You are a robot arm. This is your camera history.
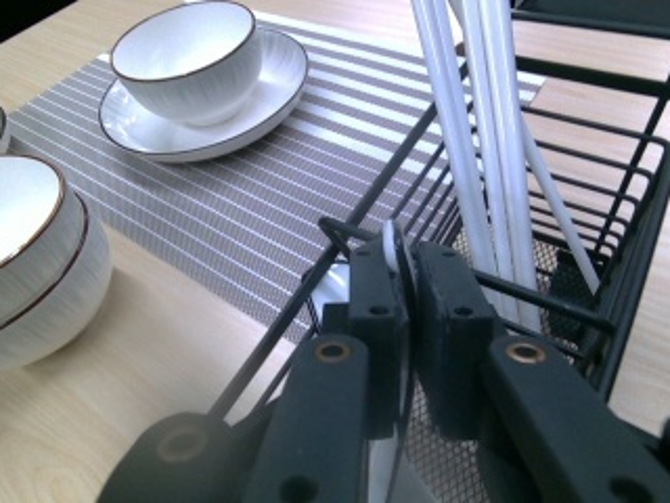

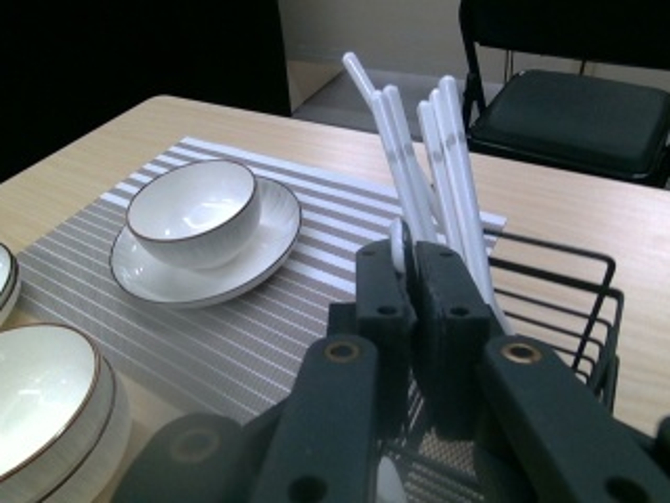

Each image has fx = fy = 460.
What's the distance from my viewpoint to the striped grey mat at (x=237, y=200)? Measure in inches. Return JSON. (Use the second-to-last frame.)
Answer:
{"estimate_in": 13.6}
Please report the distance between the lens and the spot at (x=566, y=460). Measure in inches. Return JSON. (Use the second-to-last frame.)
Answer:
{"estimate_in": 1.9}
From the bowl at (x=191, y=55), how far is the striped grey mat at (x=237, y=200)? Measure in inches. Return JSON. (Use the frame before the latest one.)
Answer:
{"estimate_in": 5.8}
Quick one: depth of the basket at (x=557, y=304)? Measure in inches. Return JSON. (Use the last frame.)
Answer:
{"estimate_in": 14.1}
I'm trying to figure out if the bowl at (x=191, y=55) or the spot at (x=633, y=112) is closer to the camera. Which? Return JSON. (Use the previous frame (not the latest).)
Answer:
{"estimate": "spot at (x=633, y=112)"}
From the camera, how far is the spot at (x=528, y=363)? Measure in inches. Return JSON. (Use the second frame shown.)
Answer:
{"estimate_in": 2.6}
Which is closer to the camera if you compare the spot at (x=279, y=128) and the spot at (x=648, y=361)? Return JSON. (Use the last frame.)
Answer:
{"estimate": "spot at (x=648, y=361)"}
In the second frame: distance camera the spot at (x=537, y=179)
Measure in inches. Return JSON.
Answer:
{"estimate_in": 18.8}
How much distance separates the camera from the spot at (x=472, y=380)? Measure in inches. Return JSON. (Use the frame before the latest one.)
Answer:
{"estimate_in": 3.0}
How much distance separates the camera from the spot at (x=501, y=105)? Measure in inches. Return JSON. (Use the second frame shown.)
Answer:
{"estimate_in": 41.4}
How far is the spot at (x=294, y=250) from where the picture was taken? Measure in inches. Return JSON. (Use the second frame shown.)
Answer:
{"estimate_in": 17.7}
